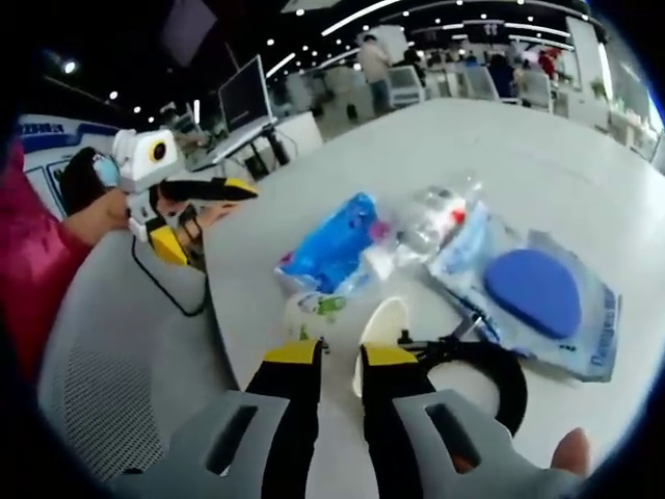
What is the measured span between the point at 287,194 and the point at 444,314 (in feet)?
1.27

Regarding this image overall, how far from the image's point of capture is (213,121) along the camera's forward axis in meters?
3.42

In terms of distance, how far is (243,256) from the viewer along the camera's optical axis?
0.34 metres

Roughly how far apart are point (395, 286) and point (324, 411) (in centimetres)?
13.1

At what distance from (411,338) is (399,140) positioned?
48.4 centimetres

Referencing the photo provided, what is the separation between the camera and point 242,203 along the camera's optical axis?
526mm

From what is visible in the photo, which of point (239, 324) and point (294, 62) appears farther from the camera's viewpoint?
point (294, 62)

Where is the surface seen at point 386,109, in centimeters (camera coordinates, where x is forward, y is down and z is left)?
(272.9, -197.5, -71.4)

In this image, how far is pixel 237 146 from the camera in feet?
1.78

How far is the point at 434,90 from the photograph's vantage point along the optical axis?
2.59 m

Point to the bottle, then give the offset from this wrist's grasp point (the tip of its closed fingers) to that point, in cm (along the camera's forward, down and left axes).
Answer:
(309, 309), offset (2.1, -1.1, 3.1)

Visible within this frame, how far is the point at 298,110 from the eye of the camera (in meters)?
4.23

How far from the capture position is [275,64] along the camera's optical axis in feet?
11.28

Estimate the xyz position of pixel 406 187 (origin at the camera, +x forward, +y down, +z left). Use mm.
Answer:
(327, -90, -110)

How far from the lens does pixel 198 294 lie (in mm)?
292

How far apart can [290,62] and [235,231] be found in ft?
16.68

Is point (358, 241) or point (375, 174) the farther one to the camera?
point (375, 174)

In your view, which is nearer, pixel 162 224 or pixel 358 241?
pixel 162 224
